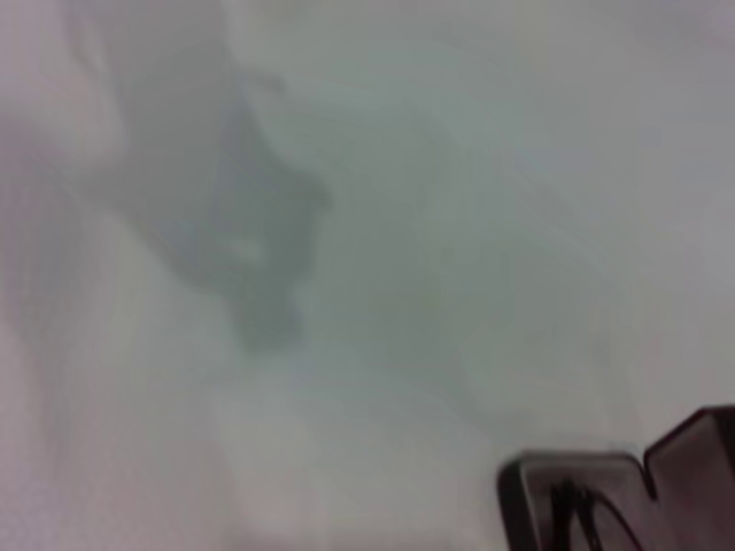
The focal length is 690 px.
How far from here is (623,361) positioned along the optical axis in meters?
0.290

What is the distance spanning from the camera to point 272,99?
24.9cm

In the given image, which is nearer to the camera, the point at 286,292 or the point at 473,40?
the point at 286,292

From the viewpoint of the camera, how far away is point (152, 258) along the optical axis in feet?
0.663

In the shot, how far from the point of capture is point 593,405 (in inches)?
10.63

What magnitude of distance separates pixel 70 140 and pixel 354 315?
10.1 cm

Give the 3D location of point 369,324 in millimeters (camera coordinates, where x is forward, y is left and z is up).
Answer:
(231, 2, -16)

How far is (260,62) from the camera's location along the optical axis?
0.828 feet

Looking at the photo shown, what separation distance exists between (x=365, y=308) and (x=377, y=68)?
111mm

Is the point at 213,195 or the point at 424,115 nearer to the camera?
the point at 213,195

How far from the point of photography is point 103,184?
8.08 inches

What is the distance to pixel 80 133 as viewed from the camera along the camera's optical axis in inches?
8.21

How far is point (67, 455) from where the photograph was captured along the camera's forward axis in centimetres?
17.1

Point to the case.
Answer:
(574,499)

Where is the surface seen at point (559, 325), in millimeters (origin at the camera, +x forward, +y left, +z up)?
(279, -74, -19)

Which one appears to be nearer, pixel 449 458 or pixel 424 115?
pixel 449 458

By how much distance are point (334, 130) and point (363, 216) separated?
0.036 m
